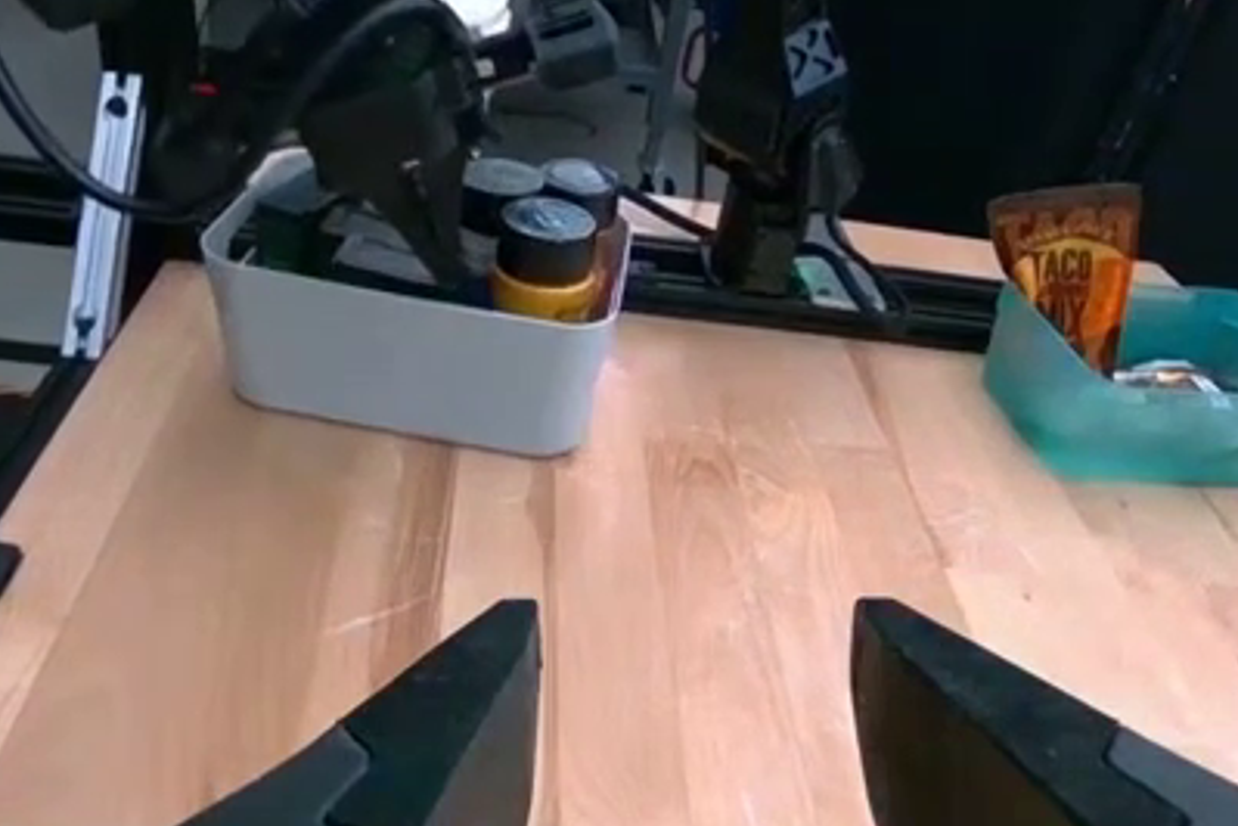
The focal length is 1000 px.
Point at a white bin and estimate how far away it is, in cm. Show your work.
Location: (473, 377)
Opposite edges: (203, 244), (587, 419)
Apparent span = √((587 - 203)² + (419 - 244)²) = 422 px
True span ≈ 19.1 cm
Distance from the camera = focal length × true span / apparent span = 1000 × 19.1 / 422 = 45.3 cm
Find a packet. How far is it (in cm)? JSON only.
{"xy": [1065, 228], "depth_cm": 56.3}
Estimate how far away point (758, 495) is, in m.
0.50
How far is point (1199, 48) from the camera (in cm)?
115.9
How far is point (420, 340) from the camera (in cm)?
44.5
